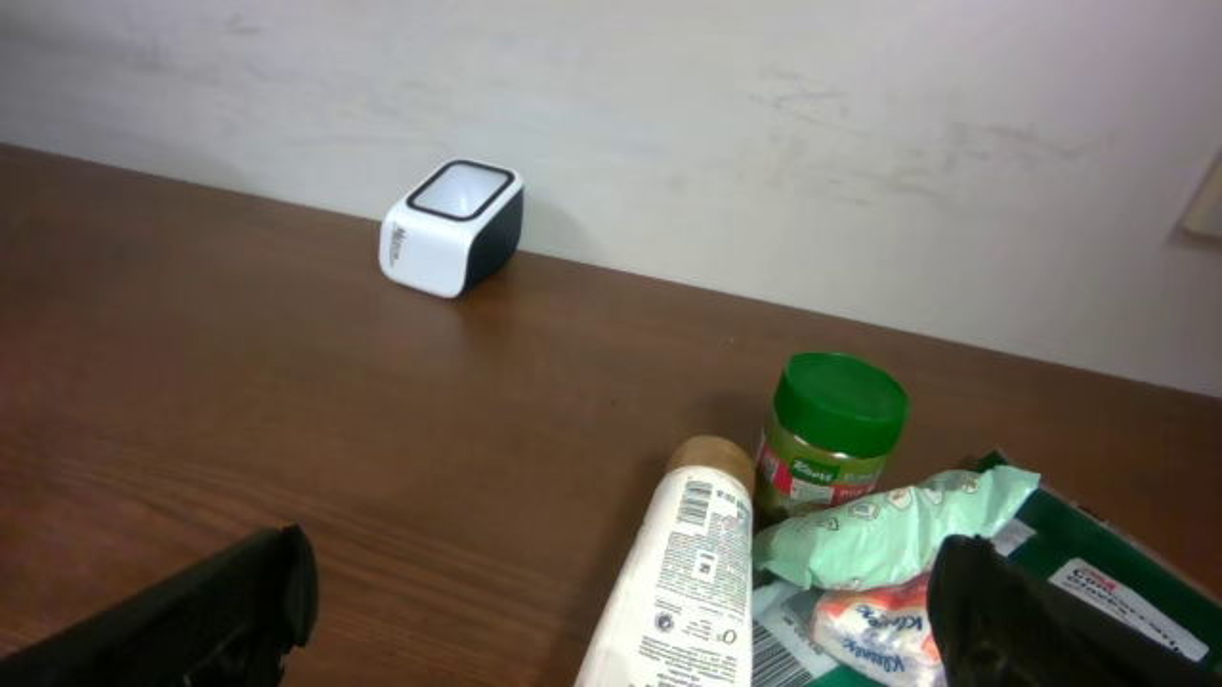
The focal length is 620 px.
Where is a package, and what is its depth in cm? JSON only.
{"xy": [863, 544], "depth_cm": 26.1}
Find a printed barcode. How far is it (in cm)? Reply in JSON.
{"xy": [770, 649], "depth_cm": 26.3}
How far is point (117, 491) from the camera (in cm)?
30.8
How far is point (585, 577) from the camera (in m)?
0.299
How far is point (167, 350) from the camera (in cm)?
41.9
